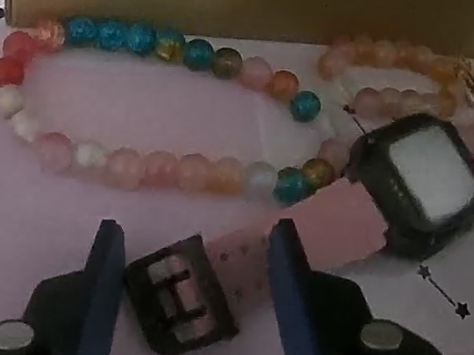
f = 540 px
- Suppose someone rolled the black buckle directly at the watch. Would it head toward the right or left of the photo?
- right
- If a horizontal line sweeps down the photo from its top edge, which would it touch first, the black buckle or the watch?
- the watch
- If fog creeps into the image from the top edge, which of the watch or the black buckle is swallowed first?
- the watch
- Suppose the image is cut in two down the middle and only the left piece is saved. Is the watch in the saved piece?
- no
